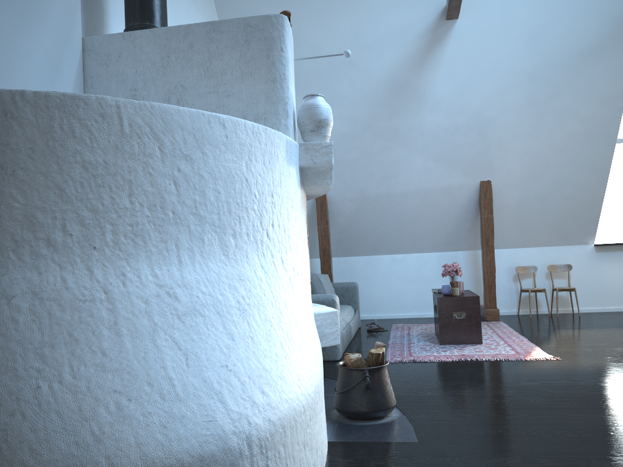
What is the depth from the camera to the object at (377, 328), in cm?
682.9
